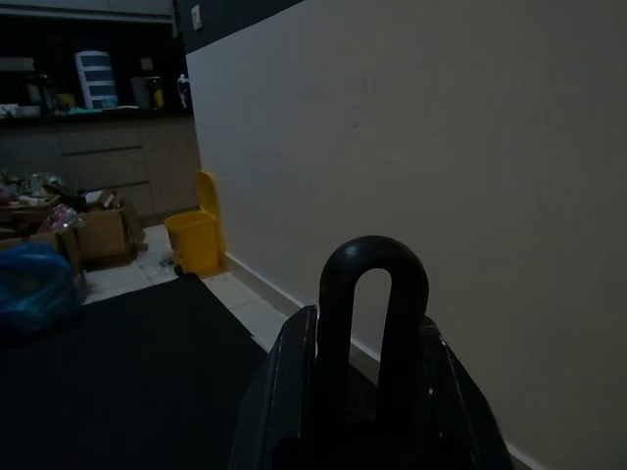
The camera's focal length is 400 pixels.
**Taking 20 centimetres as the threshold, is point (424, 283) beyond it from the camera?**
No.

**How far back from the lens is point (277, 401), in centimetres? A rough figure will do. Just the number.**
7

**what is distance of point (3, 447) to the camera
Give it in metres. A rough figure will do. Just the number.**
0.91

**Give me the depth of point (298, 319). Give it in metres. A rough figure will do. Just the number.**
0.09

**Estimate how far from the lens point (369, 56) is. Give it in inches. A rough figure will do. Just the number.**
32

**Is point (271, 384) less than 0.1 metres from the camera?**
Yes.

